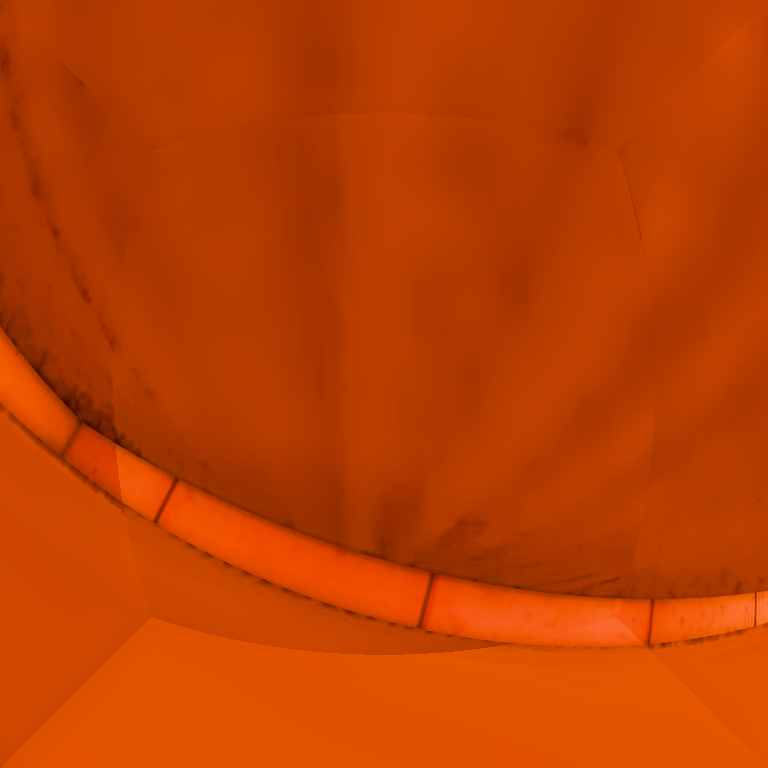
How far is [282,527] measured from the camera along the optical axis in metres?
0.646

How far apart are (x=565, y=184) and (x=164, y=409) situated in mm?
387

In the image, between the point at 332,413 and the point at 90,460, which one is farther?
the point at 90,460

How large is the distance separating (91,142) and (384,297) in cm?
16.6

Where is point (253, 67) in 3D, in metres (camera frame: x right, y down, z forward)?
(-0.040, -0.097, 0.068)

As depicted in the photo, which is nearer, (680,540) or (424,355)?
(424,355)

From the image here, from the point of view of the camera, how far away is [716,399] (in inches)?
4.35

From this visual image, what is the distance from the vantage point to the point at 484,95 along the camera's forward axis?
0.065 m

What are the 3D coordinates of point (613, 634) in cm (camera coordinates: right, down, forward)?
(52.6, 57.5, 51.7)

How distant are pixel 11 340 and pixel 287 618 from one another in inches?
33.71

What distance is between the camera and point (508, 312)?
0.392ft

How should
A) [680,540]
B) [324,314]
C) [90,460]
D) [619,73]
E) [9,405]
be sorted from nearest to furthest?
[619,73] → [324,314] → [680,540] → [9,405] → [90,460]

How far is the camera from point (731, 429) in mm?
119

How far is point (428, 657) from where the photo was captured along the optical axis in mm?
119

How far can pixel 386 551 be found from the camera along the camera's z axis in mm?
539

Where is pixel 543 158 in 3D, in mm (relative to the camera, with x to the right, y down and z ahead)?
(44, -62, 74)

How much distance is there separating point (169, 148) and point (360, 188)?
83mm

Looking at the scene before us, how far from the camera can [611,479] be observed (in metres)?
0.186

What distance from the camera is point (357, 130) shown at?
0.082 m

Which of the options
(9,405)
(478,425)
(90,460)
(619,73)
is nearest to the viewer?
(619,73)

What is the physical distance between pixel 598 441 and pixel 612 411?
0.028 metres

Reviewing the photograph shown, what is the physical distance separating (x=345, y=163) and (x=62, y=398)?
0.937 meters

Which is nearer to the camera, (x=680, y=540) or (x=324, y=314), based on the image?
(x=324, y=314)
